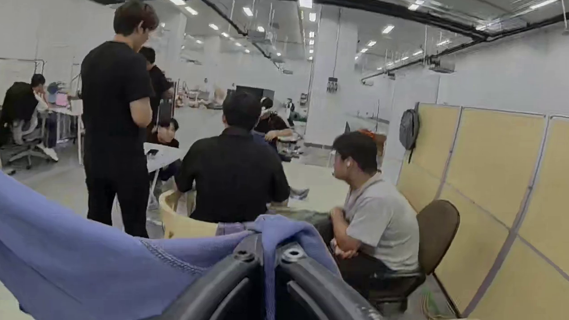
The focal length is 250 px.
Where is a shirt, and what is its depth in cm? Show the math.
Position in the image: (238, 174)
Edge pixels: (196, 194), (277, 155)
Span in pixels = sqrt((277 - 196)^2 + (194 - 155)^2) = 90 px
True span ≈ 42.3 cm
Distance = focal length * true span / span in pixels = 250 * 42.3 / 90 = 117.5 cm
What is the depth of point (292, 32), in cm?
745.0
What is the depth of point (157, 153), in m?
1.715
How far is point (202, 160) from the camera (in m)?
1.125
